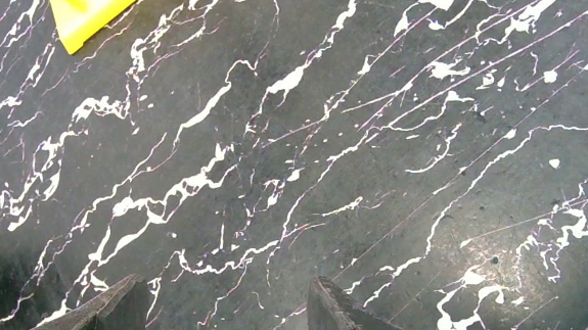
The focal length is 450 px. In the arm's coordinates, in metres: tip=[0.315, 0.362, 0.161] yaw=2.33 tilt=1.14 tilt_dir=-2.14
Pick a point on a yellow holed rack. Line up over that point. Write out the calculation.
Yellow holed rack: pixel (88, 3)
Going straight down, the gripper lands at: (336, 302)
Gap right in the image ≈ -0.202 m
Gap up in the image ≈ 0.265 m
Image right, in the arm's axes = (cos(yaw), sin(yaw)) = (cos(2.33), sin(2.33)) = (-0.688, 0.725)
Image up, in the arm's axes = (-sin(yaw), cos(yaw)) = (-0.725, -0.688)
Move = gap right × image right + gap up × image up = -0.202 × (-0.688, 0.725) + 0.265 × (-0.725, -0.688) = (-0.053, -0.329) m
New position = tip + move = (0.315, 0.362) + (-0.053, -0.329) = (0.262, 0.033) m
Distance to move = √((-0.053)² + (-0.329)²) = 0.333 m
Lined up before the move (within 0.02 m)? 0.333 ≥ 0.02, so no
